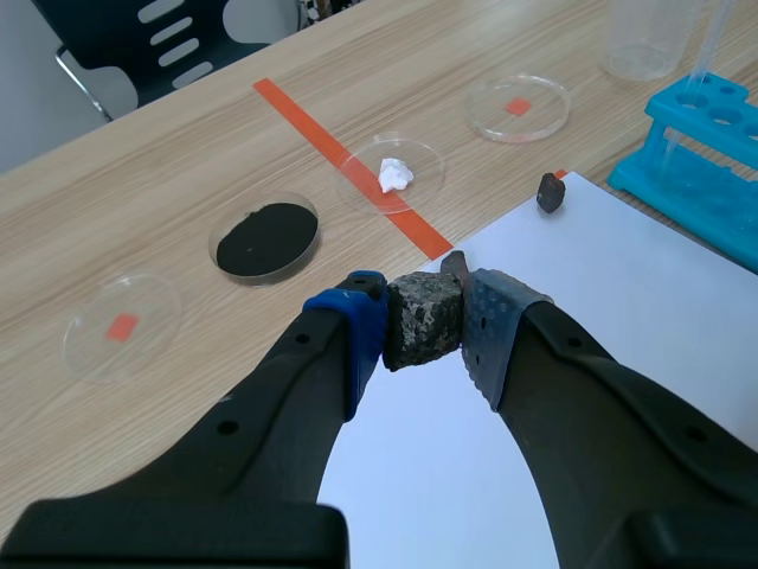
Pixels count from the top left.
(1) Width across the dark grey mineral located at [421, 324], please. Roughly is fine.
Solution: 1 inch
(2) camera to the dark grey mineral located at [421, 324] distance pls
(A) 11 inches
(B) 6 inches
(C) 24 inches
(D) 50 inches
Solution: (B) 6 inches
